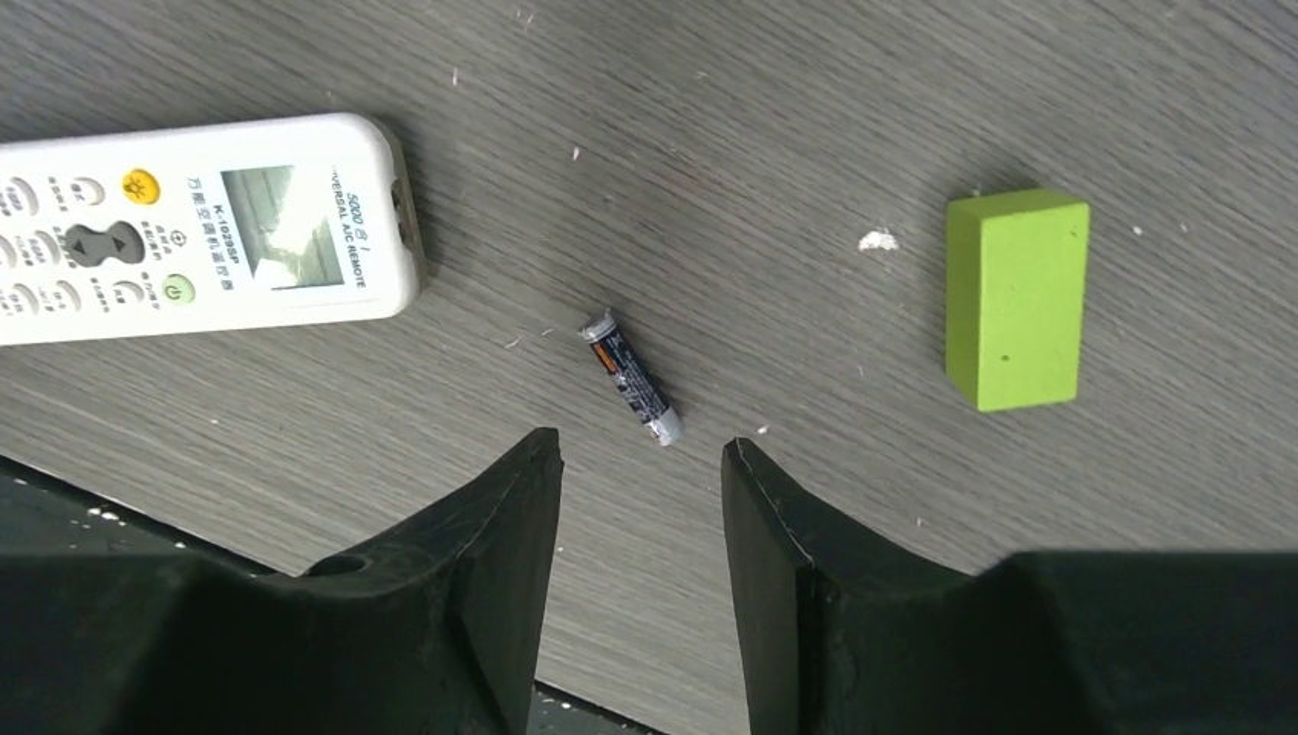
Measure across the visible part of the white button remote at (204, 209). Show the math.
Actual size ≈ 4.9 cm
Edges: (198, 127), (214, 330)
Apparent size = √((214 − 198)² + (330 − 127)²) = 204 px
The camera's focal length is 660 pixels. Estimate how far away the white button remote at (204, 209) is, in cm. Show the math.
Depth = focal length × actual size / apparent size = 660 × 4.9 / 204 = 15.9 cm
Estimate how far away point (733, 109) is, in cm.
16.6
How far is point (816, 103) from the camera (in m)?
0.165
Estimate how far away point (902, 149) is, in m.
0.168
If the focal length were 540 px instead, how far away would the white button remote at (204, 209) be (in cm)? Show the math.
Depth = focal length × actual size / apparent size = 540 × 4.9 / 204 = 13.0 cm
